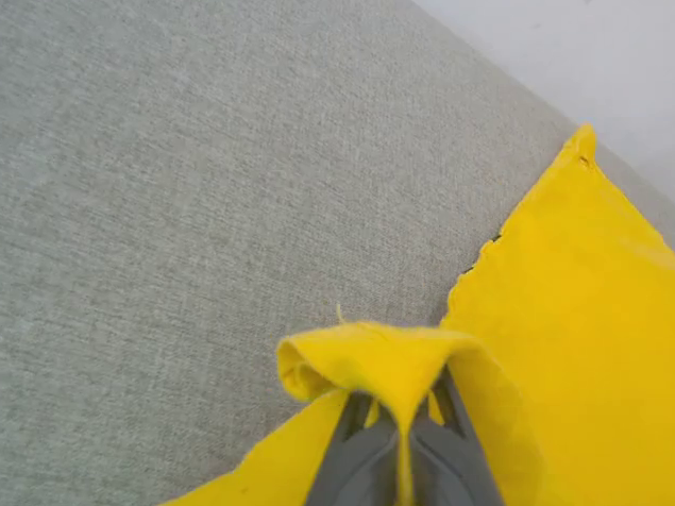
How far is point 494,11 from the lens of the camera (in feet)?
1.675

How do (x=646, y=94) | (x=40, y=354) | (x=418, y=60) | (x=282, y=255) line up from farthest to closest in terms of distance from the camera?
1. (x=646, y=94)
2. (x=418, y=60)
3. (x=282, y=255)
4. (x=40, y=354)

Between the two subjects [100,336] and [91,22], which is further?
[91,22]

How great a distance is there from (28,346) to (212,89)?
11.7cm

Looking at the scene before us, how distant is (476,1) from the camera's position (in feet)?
1.664

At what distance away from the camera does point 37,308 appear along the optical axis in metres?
0.153

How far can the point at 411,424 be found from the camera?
0.254ft

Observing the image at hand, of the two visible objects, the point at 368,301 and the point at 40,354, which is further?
the point at 368,301

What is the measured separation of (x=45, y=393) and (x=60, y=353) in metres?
0.011

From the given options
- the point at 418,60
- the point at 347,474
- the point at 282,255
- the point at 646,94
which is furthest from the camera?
the point at 646,94

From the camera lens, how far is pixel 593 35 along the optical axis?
50.9 centimetres

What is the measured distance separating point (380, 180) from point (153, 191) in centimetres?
9.7

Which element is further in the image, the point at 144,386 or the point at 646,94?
the point at 646,94

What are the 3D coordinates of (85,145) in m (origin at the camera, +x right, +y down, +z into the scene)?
(-0.079, -0.034, 0.181)

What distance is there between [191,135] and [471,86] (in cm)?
20.5

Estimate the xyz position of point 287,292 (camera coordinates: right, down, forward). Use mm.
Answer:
(-17, 14, 189)

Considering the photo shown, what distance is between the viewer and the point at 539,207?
30.1 centimetres

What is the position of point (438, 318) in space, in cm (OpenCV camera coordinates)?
(4.2, 2.7, 21.7)

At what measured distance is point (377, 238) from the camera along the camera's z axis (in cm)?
22.1

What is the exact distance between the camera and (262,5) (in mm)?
265

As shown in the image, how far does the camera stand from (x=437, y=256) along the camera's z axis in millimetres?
234

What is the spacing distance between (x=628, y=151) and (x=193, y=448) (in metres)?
0.634

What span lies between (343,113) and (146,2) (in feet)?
0.293
